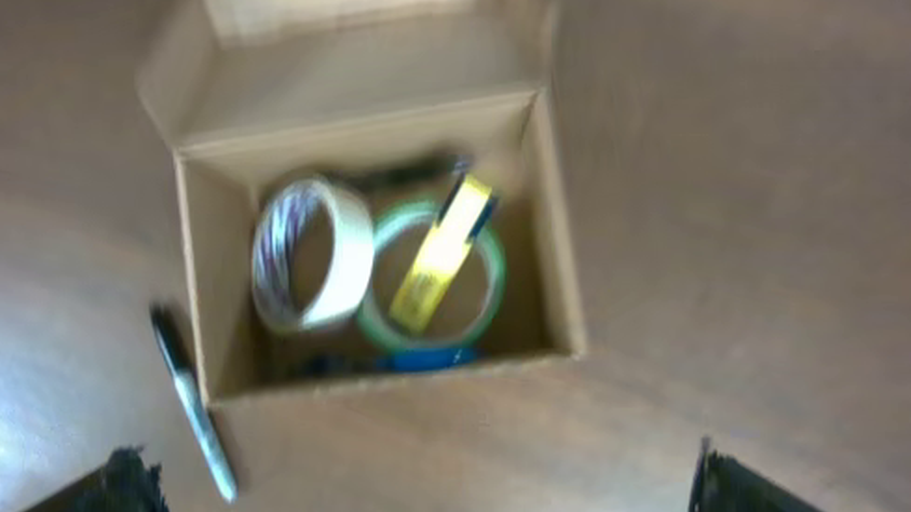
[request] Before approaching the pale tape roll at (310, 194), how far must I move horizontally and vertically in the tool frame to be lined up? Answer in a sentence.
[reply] It's 74 mm left and 44 mm down.
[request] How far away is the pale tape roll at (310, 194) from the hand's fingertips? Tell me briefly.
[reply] My estimate: 297 mm.
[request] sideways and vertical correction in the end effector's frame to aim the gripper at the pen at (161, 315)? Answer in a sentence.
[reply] You'd move 181 mm left and 128 mm down.
